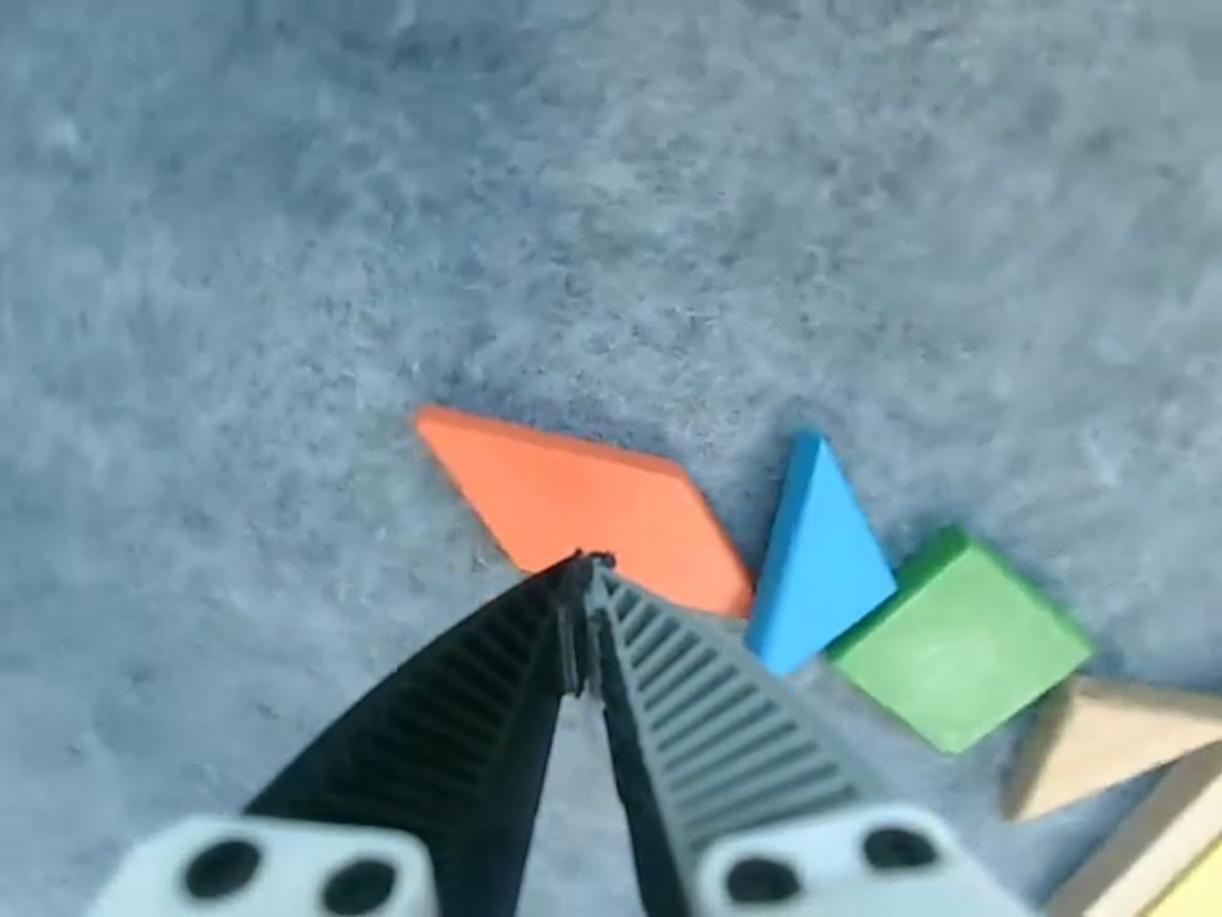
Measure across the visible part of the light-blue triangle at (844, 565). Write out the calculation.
True span ≈ 2.4 cm
Opposite edges: (769, 545), (895, 579)
Span in the image = √((895 − 769)² + (579 − 545)²) = 131 px
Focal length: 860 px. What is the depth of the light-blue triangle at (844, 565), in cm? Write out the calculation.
Distance = focal length × true span / span in the image = 860 × 2.4 / 131 = 15.8 cm
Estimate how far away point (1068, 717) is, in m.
0.162
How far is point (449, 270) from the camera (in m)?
0.144
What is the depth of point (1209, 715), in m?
0.161
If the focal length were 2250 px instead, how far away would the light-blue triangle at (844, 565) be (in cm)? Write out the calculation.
Distance = focal length × true span / span in the image = 2250 × 2.4 / 131 = 41.2 cm
